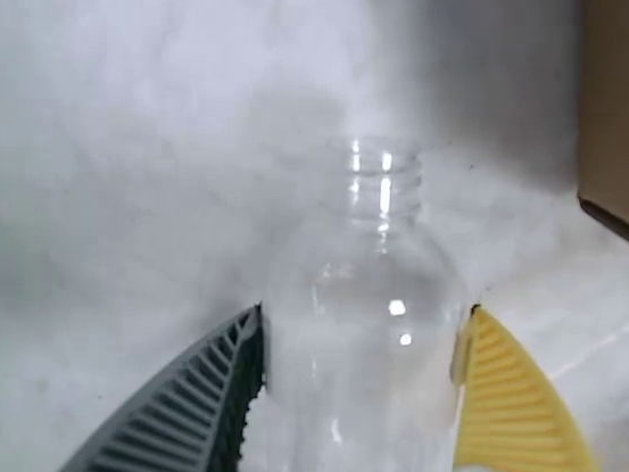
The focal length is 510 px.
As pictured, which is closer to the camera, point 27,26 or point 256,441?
point 27,26

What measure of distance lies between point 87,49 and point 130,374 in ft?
0.263

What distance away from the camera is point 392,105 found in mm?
111

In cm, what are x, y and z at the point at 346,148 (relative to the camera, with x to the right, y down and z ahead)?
(0.7, -1.9, 11.4)

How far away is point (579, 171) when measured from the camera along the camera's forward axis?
0.115 metres

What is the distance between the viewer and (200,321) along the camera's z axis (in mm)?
129

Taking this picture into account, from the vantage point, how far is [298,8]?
105 mm

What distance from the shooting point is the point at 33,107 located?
0.112m

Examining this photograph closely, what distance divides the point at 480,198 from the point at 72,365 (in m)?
0.111

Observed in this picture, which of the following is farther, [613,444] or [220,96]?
[613,444]

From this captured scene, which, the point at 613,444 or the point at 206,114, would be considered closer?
the point at 206,114

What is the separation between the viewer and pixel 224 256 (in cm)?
12.3

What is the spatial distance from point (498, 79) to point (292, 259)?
60 mm

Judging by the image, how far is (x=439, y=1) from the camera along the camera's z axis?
0.344 ft

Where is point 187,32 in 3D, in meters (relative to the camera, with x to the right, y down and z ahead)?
(-0.026, -0.042, 0.107)

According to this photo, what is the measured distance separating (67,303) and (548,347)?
0.122 m

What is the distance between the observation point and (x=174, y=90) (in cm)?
11.1

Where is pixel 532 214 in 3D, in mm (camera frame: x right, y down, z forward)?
(50, -5, 119)

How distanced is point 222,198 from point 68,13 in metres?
0.049

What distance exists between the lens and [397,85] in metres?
0.110
